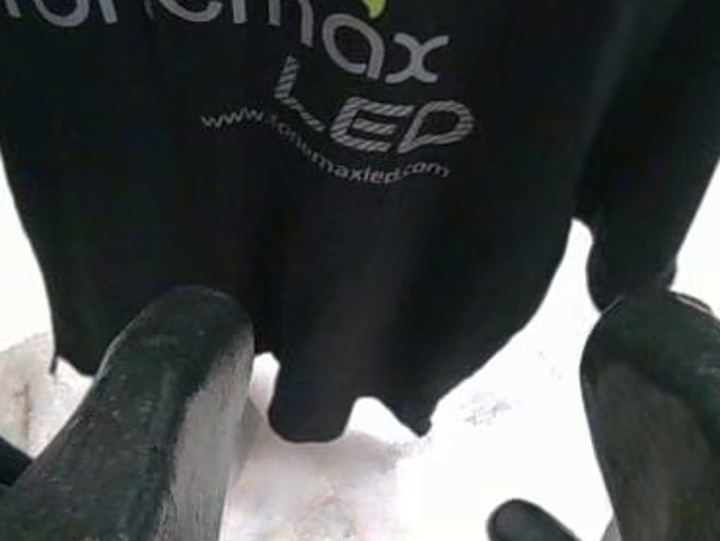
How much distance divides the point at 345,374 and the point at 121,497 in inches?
21.18

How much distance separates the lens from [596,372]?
0.098 meters

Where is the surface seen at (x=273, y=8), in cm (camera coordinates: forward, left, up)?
(32.4, 3.6, 10.6)

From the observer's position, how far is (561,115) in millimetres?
337

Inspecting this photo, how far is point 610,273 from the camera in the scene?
1.352ft

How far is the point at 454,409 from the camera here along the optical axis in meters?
0.829

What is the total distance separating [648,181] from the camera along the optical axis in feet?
1.162

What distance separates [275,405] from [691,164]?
1.346 ft

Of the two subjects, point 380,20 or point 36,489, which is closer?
point 36,489

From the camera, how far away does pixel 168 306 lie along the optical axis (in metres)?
0.092

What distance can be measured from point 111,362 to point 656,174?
0.316 metres

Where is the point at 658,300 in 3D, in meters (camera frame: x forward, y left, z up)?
(0.093, -0.035, -0.004)

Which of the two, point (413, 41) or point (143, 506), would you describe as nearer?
point (143, 506)

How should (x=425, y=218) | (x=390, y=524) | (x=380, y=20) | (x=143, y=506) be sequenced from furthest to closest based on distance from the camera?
1. (x=390, y=524)
2. (x=425, y=218)
3. (x=380, y=20)
4. (x=143, y=506)

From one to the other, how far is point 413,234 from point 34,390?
534mm

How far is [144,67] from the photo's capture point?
1.155ft

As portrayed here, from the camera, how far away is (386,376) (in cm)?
60.0
